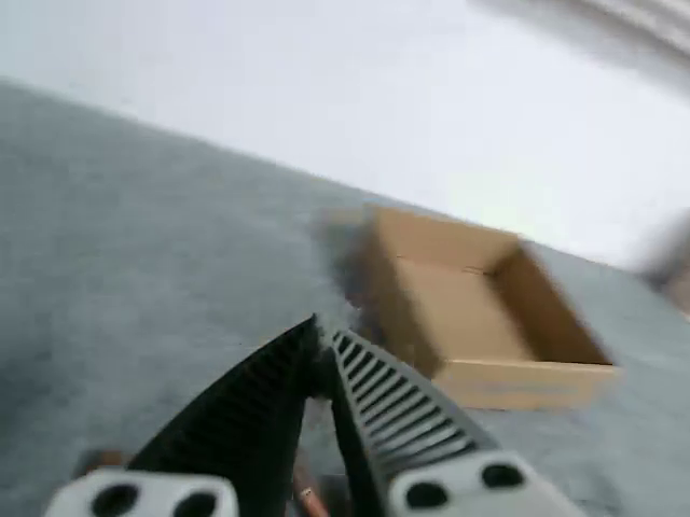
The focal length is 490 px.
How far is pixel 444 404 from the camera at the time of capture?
0.315 ft

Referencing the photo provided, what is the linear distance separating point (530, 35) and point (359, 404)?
426mm

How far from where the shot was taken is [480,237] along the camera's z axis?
0.43 m

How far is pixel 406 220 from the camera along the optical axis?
1.320 feet

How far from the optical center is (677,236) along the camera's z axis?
56.6 centimetres

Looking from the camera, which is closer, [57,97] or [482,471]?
[482,471]

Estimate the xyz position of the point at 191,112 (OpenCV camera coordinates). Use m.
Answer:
(-0.139, -0.133, 0.444)

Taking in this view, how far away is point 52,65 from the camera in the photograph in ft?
1.34

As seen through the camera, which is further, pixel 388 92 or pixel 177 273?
pixel 388 92

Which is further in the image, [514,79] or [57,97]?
[514,79]

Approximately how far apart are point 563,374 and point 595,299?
0.706ft

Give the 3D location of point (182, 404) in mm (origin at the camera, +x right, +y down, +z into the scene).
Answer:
(-82, 74, 247)

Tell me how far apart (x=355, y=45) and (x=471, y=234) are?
19.2 cm

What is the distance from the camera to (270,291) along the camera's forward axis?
1.088 feet

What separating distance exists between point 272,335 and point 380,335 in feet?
0.26

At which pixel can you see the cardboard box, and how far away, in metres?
[518, 381], 0.315 metres

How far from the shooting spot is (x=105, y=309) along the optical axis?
26.9 centimetres

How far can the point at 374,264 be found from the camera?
362mm
